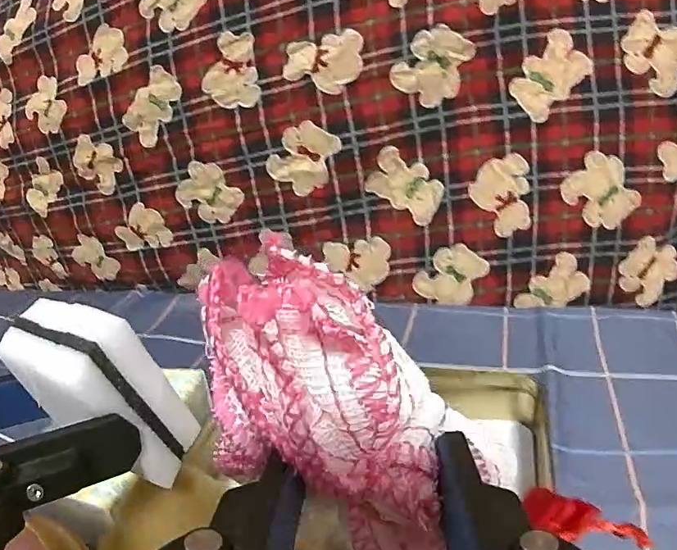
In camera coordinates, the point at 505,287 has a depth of 487mm.
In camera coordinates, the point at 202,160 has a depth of 491mm.
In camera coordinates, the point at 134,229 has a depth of 549mm.
